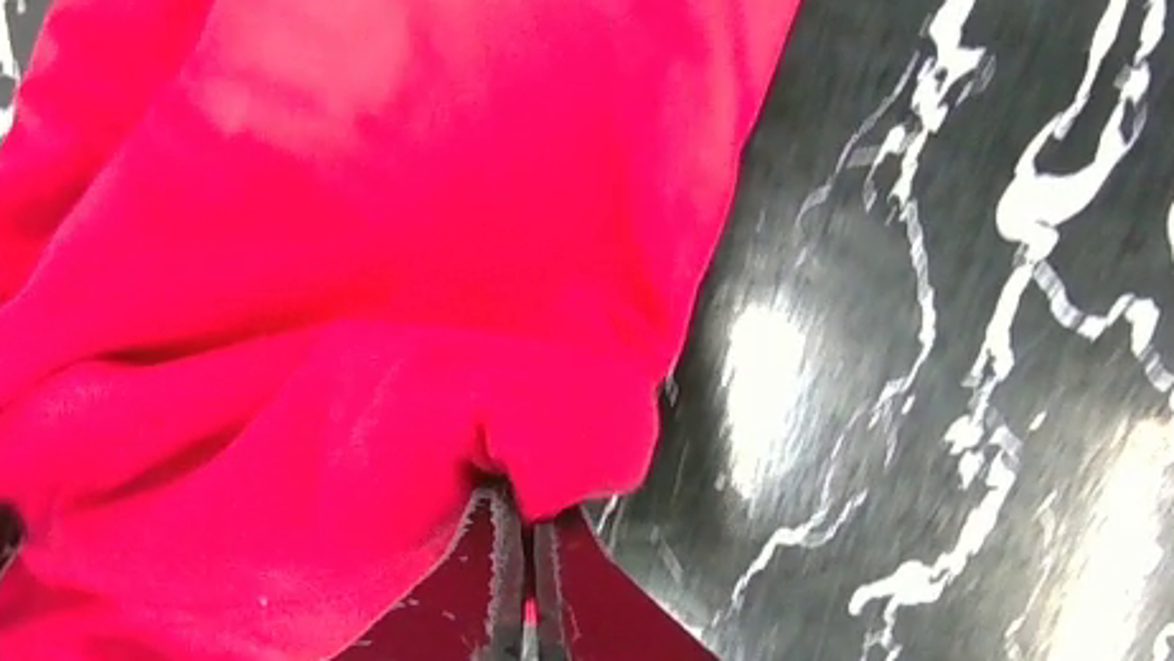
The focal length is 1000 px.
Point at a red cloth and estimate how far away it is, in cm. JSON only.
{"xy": [336, 232], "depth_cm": 23.5}
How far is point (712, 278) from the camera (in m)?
0.255
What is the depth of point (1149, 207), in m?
0.240
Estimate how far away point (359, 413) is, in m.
0.167
